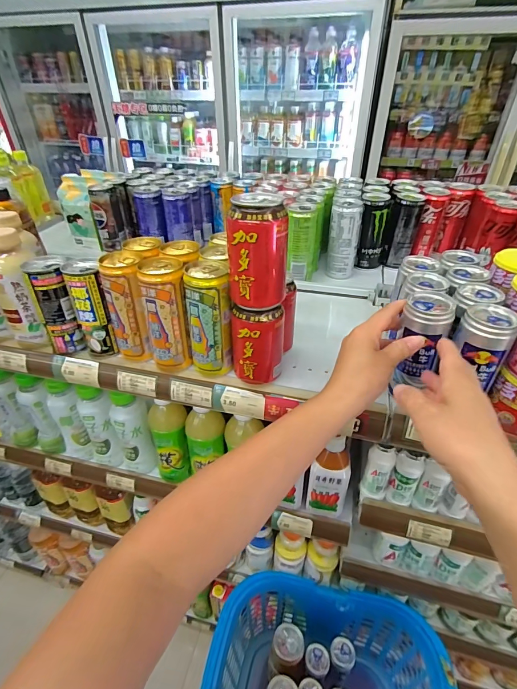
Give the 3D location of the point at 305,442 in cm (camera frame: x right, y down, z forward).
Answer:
(4.4, 9.1, 32.9)

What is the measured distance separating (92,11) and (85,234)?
52.51 inches

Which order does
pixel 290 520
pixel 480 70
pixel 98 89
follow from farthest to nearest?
pixel 98 89 → pixel 480 70 → pixel 290 520

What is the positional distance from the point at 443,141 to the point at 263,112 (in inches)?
31.49

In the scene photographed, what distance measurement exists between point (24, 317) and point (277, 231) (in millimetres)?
376

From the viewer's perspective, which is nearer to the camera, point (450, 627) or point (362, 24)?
point (450, 627)

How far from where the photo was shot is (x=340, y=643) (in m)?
0.718

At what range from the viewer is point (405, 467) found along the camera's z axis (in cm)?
48.8

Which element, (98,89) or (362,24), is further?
(98,89)

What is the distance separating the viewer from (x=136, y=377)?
485mm

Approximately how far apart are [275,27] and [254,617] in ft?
6.568

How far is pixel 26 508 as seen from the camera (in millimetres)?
894

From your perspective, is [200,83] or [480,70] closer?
[480,70]

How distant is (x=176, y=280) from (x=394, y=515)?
462mm

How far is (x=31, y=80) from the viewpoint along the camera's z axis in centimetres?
173.6

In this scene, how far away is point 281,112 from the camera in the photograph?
162.1 centimetres

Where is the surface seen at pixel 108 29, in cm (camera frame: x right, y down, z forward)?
(-65.0, -136.2, 152.0)

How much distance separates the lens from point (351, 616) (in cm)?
74.3

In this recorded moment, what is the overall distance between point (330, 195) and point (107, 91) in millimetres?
1495

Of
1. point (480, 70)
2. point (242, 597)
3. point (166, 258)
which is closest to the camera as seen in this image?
point (166, 258)

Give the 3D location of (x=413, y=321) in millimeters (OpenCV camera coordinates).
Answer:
(169, -25, 383)

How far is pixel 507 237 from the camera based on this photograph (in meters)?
0.643

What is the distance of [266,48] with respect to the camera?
1462 mm
